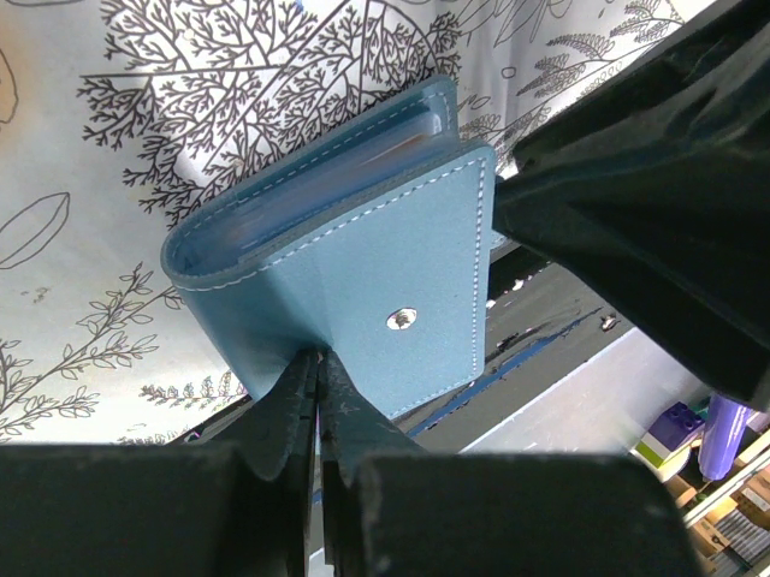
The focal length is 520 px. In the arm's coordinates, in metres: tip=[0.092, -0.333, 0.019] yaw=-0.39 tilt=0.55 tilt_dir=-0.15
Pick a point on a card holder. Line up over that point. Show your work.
Card holder: pixel (332, 257)
Going straight down, the gripper lands at: (296, 334)
Gap right in the image: about -0.001 m
Gap up in the image: about 0.044 m
Image right, in the arm's axes = (cos(yaw), sin(yaw)) = (cos(-0.39), sin(-0.39)) = (0.925, -0.380)
Image up, in the arm's axes = (-sin(yaw), cos(yaw)) = (0.380, 0.925)
Move = gap right * image right + gap up * image up = -0.001 * (0.925, -0.380) + 0.044 * (0.380, 0.925) = (0.016, 0.041) m
Target = tip + move = (0.092, -0.333) + (0.016, 0.041) = (0.108, -0.292) m
Distance to move = sqrt(0.016^2 + 0.041^2) = 0.044 m
Lined up before the move (within 0.02 m)? 0.044 >= 0.02, so no
